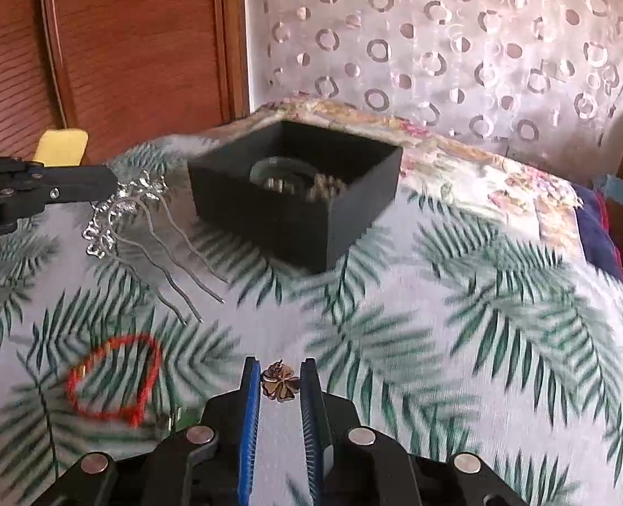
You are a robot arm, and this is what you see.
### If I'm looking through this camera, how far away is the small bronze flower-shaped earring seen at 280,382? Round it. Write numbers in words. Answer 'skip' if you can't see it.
Five inches

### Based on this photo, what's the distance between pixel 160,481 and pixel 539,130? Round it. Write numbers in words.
Eighty-six inches

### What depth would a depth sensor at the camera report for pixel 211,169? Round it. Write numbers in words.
Nine inches

